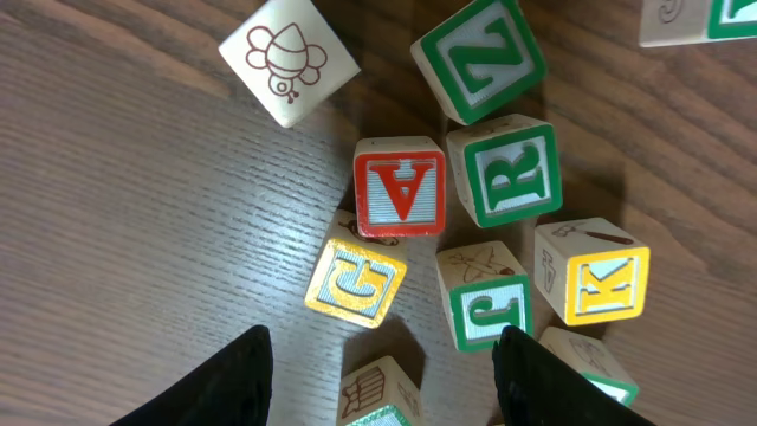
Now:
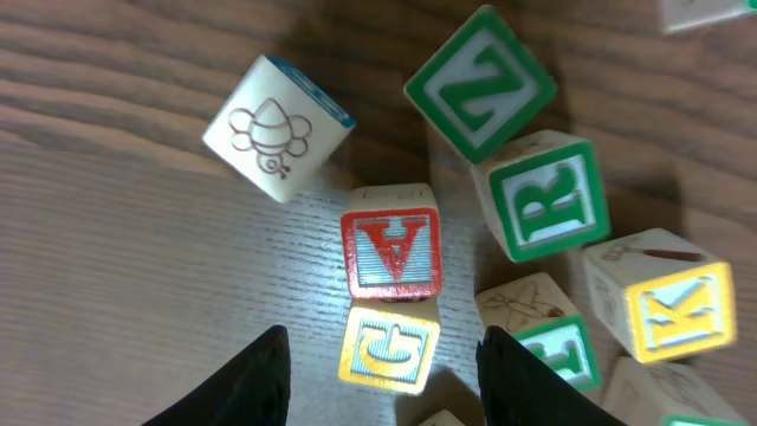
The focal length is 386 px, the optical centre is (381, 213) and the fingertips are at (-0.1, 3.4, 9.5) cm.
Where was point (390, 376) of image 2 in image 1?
[352, 309]
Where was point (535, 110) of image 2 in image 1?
[523, 88]
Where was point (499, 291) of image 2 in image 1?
[460, 251]
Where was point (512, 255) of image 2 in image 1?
[479, 220]
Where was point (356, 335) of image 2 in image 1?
[328, 265]
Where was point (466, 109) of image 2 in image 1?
[469, 72]
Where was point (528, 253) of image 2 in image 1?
[492, 221]
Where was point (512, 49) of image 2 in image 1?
[519, 27]
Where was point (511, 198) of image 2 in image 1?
[482, 169]
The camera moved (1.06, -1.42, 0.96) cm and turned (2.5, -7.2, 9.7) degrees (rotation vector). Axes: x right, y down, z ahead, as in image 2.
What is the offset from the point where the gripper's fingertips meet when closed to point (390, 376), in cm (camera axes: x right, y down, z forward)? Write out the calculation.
Same point in image 1: (352, 309)
Lens distortion: small
Without the rotation = (352, 309) rotated by (-2.5, 7.2, -9.7) degrees = (419, 327)
Disparity in y = 327 - 376 = -49 px
Pixels from centre = 327 - 213 = 114 px
Depth = (focal length * move down - pixels from centre * move ahead) / disparity = (386 * (-1.42) - 114 * 0.96) / (-49) = (-548.12 - 109.44) / (-49) = -657.56 / (-49) = 13.4 cm
Right of the camera = (x - centre x) * depth / focal length = (390 - 381) * 13.4 / 386 = 0.3 cm
Down from the camera = (y - centre y) * depth / focal length = (376 - 213) * 13.4 / 386 = 5.7 cm
Offset = (right, down, depth) - fingertips = (0.3, 5.7, 13.4) - (-0.1, 3.4, 9.5) = (0.4, 2.3, 3.9) cm
Between the fingers? no
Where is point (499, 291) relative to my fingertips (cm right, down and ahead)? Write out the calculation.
Same point in image 1: (460, 251)
Lens distortion: small
Without the rotation = (460, 251) rotated by (-2.5, 7.2, -9.7) degrees = (519, 251)
Disparity in y = 251 - 291 = -40 px
Pixels from centre = 251 - 213 = 38 px
Depth = (focal length * move down - pixels from centre * move ahead) / disparity = (386 * (-1.42) - 38 * 0.96) / (-40) = (-548.12 - 36.48) / (-40) = -584.6 / (-40) = 14.6 cm
Right of the camera = (x - centre x) * depth / focal length = (499 - 381) * 14.6 / 386 = 4.5 cm
Down from the camera = (y - centre y) * depth / focal length = (291 - 213) * 14.6 / 386 = 3.0 cm
Offset = (right, down, depth) - fingertips = (4.5, 3.0, 14.6) - (-0.1, 3.4, 9.5) = (4.6, -0.4, 5.1) cm
Between the fingers? no
